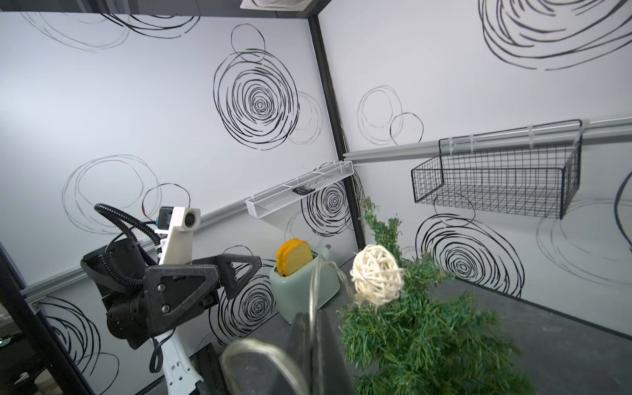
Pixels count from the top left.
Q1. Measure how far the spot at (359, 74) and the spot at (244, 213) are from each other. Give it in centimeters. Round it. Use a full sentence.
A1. The spot at (244, 213) lies at a distance from the spot at (359, 74) of about 63 centimeters.

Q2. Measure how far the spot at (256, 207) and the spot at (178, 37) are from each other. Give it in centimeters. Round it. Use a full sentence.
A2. The spot at (178, 37) lies at a distance from the spot at (256, 207) of about 52 centimeters.

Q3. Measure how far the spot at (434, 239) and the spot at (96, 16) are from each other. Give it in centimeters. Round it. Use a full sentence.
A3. The spot at (96, 16) lies at a distance from the spot at (434, 239) of about 116 centimeters.

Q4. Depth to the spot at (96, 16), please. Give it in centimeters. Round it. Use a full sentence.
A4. The distance from the camera to the spot at (96, 16) is 55 centimeters.

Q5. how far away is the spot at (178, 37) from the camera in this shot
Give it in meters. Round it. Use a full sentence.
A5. The z-distance from the camera to the spot at (178, 37) is 0.64 meters.

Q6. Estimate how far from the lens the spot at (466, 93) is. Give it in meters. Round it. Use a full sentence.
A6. Relative to the camera, the spot at (466, 93) sits at a depth of 0.57 meters.

